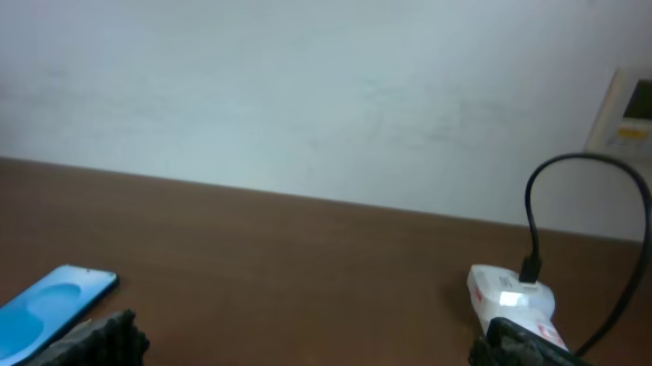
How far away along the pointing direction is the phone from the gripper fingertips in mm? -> 182 mm.
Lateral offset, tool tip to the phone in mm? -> 255 mm left.
